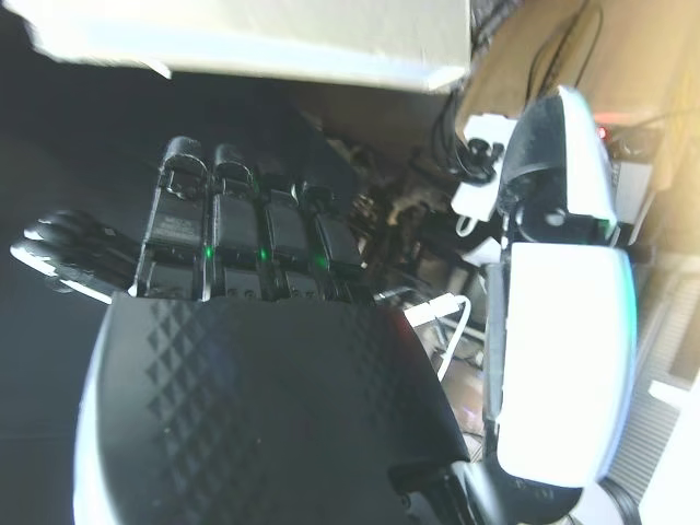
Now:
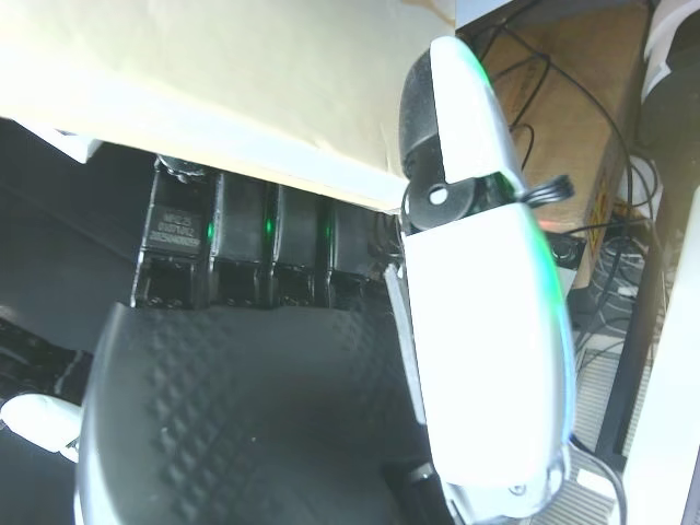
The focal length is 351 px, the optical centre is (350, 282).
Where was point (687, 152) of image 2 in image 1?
out of view
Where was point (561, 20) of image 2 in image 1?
out of view
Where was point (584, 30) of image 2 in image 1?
out of view
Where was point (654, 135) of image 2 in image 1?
out of view
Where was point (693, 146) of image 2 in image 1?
out of view
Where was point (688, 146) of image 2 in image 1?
out of view
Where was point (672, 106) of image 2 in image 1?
out of view
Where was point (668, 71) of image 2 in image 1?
out of view
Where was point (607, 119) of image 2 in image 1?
out of view
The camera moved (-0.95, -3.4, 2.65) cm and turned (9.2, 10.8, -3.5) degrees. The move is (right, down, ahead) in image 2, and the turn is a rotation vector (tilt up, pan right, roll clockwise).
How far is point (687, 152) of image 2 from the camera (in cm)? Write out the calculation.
Match in image 1: out of view, so can't triangulate
Depth by eye ≈ 50.5 cm
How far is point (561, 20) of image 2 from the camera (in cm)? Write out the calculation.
Match in image 1: out of view, so can't triangulate
Depth by eye ≈ 54.9 cm
